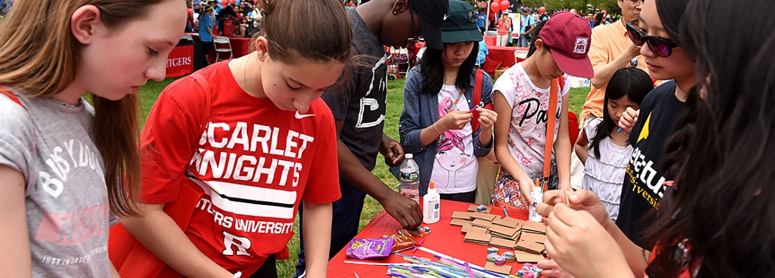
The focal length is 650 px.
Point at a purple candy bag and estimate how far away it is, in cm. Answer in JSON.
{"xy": [369, 247], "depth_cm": 191.6}
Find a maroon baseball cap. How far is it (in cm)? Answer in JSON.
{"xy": [569, 42], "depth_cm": 236.5}
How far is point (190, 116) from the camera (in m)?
1.503
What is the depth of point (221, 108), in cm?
155.6
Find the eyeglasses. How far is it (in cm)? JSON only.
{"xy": [651, 41], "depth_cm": 159.9}
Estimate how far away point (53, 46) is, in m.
1.172
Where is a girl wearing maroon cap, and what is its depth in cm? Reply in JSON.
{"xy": [535, 106], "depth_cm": 251.3}
